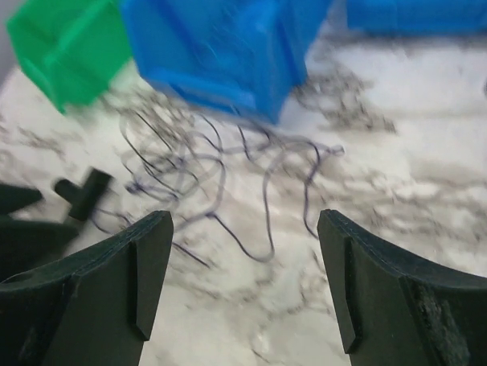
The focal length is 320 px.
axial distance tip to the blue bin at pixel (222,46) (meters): 0.274
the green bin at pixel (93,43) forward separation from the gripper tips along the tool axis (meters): 0.269
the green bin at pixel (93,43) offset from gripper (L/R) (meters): 0.180 to the left
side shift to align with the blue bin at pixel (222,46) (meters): 0.034 to the left
